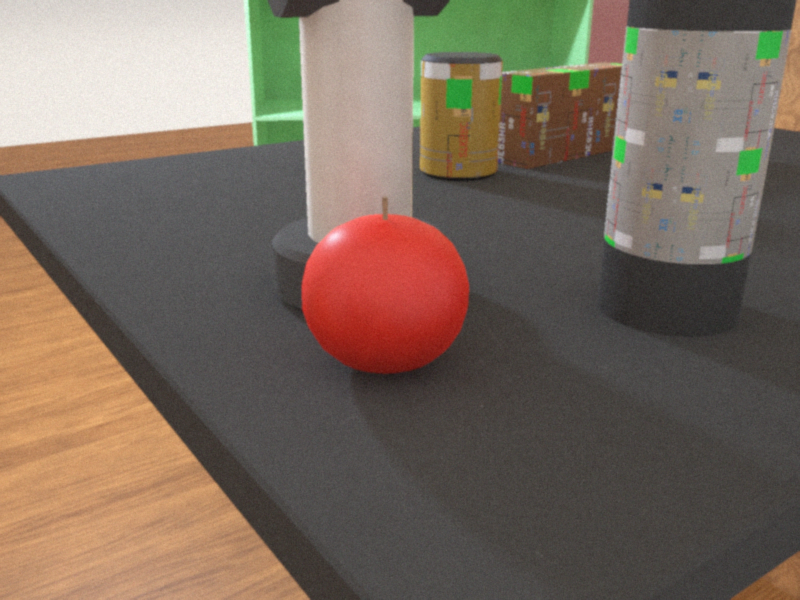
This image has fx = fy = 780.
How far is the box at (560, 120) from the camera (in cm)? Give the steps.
Physical size ≈ 9.3 cm
Edges: (560, 67), (560, 161)
Size in the image = 161 - 67 = 94 px
Depth = focal length × physical size / size in the image = 780 × 9.3 / 94 = 77.2 cm
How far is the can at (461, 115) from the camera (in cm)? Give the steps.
Physical size ≈ 11.2 cm
Edges: (460, 180), (462, 52)
Size in the image = √((462 - 460)² + (180 - 52)²) = 128 px
Depth = focal length × physical size / size in the image = 780 × 11.2 / 128 = 68.2 cm
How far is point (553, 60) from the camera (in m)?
2.161
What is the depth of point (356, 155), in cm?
40.8
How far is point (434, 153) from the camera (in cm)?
72.0
